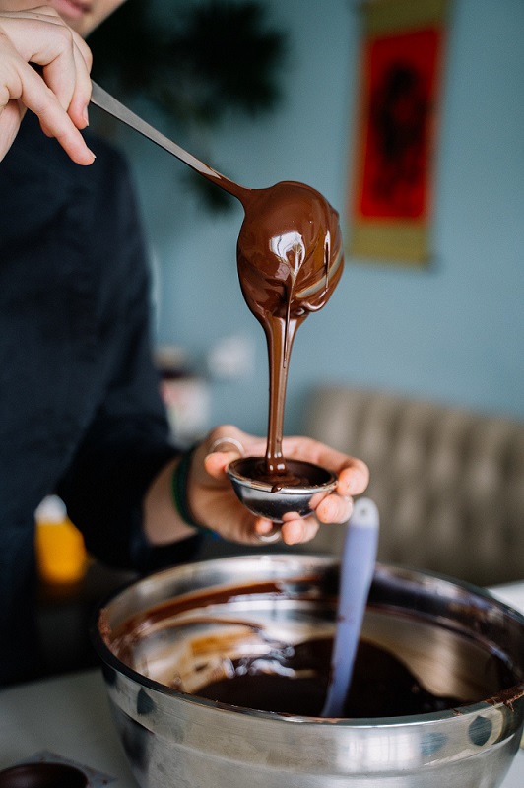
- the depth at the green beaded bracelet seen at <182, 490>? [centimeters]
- About 75.0 cm
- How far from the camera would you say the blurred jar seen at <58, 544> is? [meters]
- About 1.346 m
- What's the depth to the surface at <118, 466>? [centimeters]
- About 85.1 cm
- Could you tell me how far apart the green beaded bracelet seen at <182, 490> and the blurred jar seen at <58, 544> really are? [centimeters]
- About 63.3 cm
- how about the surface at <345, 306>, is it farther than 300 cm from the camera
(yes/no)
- No
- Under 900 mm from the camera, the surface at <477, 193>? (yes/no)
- No
